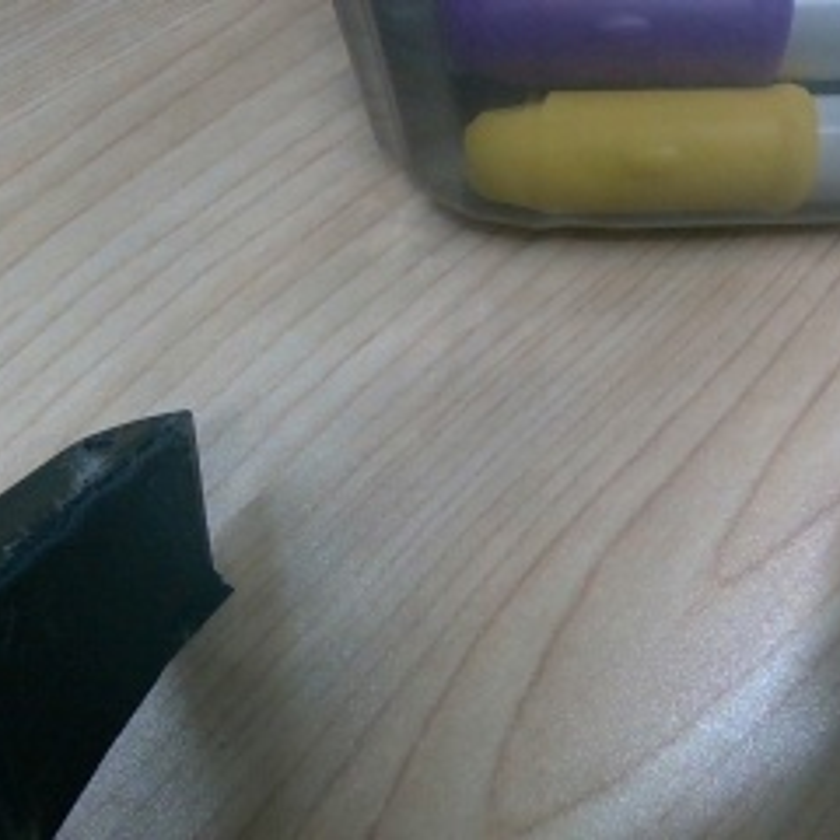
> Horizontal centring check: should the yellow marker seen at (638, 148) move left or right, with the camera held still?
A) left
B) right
A)
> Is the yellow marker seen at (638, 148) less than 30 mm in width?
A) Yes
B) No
A)
